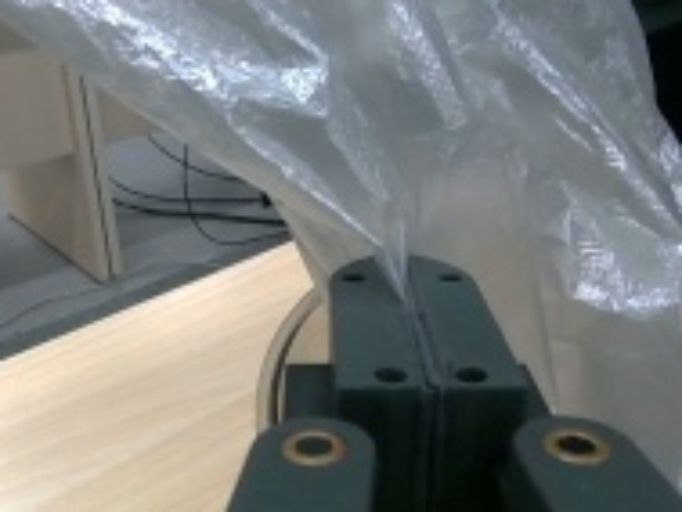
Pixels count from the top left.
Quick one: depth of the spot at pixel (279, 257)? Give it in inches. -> about 21.7 inches
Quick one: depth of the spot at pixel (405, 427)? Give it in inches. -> about 3.2 inches
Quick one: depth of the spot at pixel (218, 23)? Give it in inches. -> about 4.7 inches
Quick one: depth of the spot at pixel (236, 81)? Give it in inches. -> about 4.6 inches
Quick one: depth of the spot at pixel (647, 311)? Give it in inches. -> about 5.1 inches
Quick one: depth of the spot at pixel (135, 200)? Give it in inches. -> about 87.2 inches
